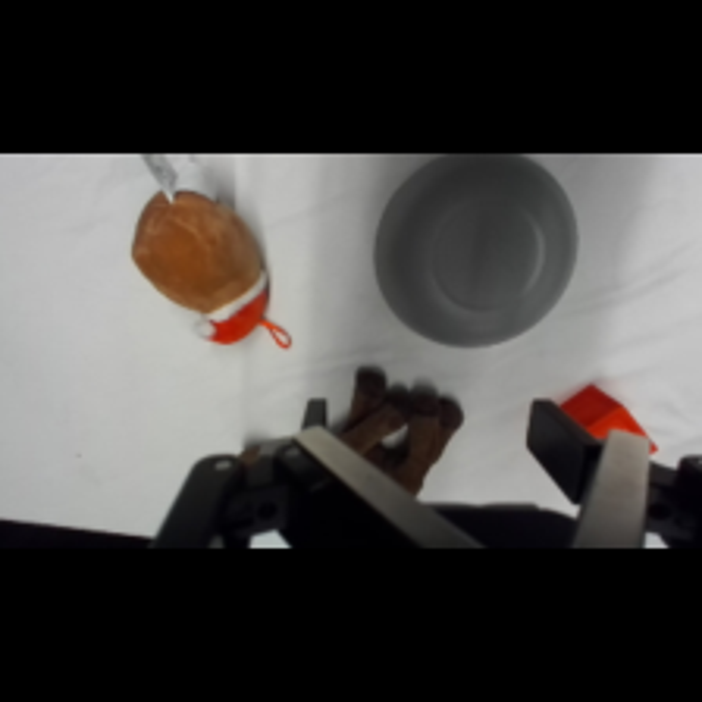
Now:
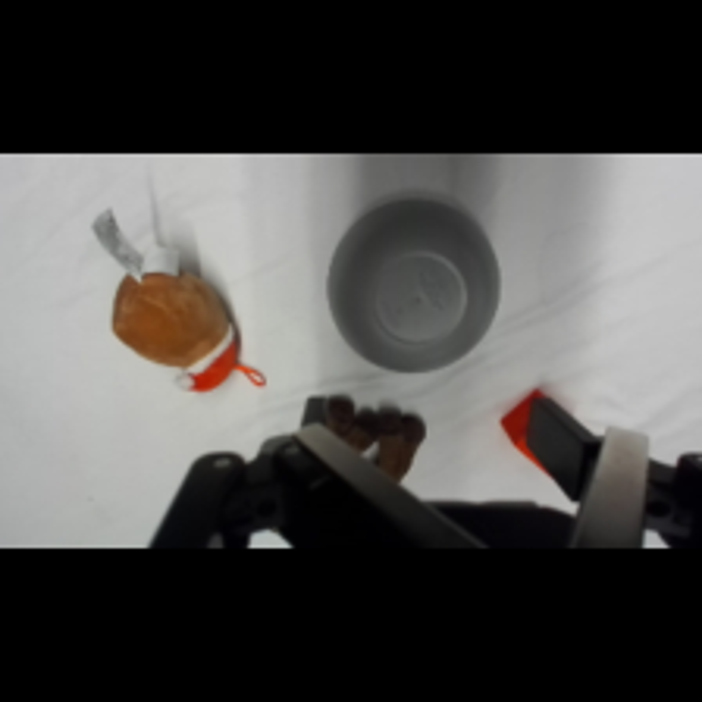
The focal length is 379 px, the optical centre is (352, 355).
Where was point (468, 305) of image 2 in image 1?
[541, 273]
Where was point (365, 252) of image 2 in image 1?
[432, 198]
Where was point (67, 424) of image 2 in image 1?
[63, 368]
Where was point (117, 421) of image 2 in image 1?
[119, 371]
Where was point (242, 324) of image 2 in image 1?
[274, 274]
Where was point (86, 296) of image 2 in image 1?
[101, 223]
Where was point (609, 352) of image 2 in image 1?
[678, 350]
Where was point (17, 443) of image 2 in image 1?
[4, 384]
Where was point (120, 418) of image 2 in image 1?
[123, 367]
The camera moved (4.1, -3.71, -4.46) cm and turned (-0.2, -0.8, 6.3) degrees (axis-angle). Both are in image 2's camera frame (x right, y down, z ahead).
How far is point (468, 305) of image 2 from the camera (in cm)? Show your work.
Same point in image 1: (541, 273)
Lens distortion: small
Without the rotation = (541, 273) rotated by (0.2, 0.8, -6.3) degrees = (537, 250)
Shift in x = 537 − 468 = 69 px
Pixels from centre = 537 − 352 = 185 px
Depth = (focal length × move right − pixels from centre × move ahead) / shift = (379 × 4.1 − 185 × (-4.46)) / 69 = (1553.9 − (-825.1)) / 69 = 2379 / 69 = 34.5 cm
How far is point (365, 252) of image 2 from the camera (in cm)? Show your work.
Same point in image 1: (432, 198)
Lens distortion: small
Without the rotation = (432, 198) rotated by (0.2, 0.8, -6.3) degrees = (420, 188)
Shift in y = 188 − 252 = -64 px
Pixels from centre = 188 − 355 = -167 px
Depth = (focal length × move down − pixels from centre × move ahead) / shift = (379 × (-3.71) − (-167) × (-4.46)) / (-64) = (-1406.09 − 744.82) / (-64) = -2150.91 / (-64) = 33.6 cm
